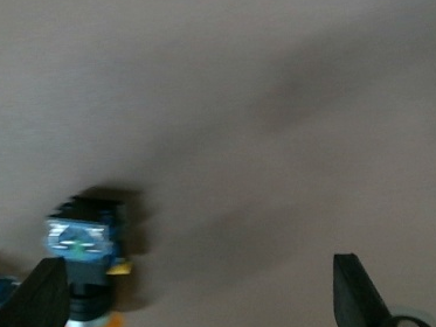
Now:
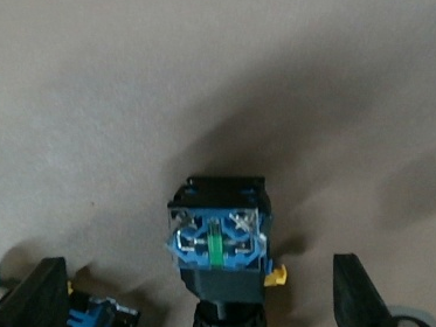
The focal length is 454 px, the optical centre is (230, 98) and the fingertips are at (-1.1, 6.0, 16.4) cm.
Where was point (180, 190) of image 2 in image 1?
[62, 206]
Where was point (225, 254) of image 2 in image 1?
[84, 252]
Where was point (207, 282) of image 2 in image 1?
[73, 269]
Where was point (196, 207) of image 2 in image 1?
[68, 219]
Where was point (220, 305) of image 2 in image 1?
[81, 285]
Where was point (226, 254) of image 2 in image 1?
[85, 252]
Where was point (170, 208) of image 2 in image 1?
[49, 218]
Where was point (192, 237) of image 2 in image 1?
[63, 239]
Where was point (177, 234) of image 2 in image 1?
[53, 236]
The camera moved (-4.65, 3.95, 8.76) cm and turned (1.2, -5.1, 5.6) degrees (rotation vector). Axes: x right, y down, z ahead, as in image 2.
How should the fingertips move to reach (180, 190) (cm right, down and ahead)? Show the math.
In image 1: (62, 206)
Lens distortion: small
With the camera's turn undone = (62, 206) rotated by (-1.2, 5.1, -5.6) degrees = (117, 227)
Parallax in x = 117 − 180 = -63 px
Pixels from centre = 117 − 230 = -113 px
Depth = (focal length × move right − pixels from centre × move ahead) / parallax = (454 × (-4.65) − (-113) × 8.76) / (-63) = (-2111.1 − (-989.88)) / (-63) = -1121.22 / (-63) = 17.8 cm
Right of the camera = (x − centre x) × depth / focal length = (180 − 230) × 17.8 / 454 = -2.0 cm
Down from the camera = (y − centre y) × depth / focal length = (190 − 98) × 17.8 / 454 = 3.6 cm
From the fingertips = (right, down, depth) − fingertips = (-2.0, 3.6, 17.8) − (-1.1, 6.0, 16.4) = (-0.9, -2.4, 1.4) cm
Between the fingers? no
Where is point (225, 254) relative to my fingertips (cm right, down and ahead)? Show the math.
In image 1: (84, 252)
Lens distortion: small
With the camera's turn undone = (84, 252) rotated by (-1.2, 5.1, -5.6) degrees = (142, 270)
Parallax in x = 142 − 225 = -83 px
Pixels from centre = 142 − 230 = -88 px
Depth = (focal length × move right − pixels from centre × move ahead) / parallax = (454 × (-4.65) − (-88) × 8.76) / (-83) = (-2111.1 − (-770.88)) / (-83) = -1340.22 / (-83) = 16.1 cm
Right of the camera = (x − centre x) × depth / focal length = (225 − 230) × 16.1 / 454 = -0.2 cm
Down from the camera = (y − centre y) × depth / focal length = (254 − 98) × 16.1 / 454 = 5.5 cm
From the fingertips = (right, down, depth) − fingertips = (-0.2, 5.5, 16.1) − (-1.1, 6.0, 16.4) = (0.9, -0.5, -0.3) cm
Between the fingers? yes
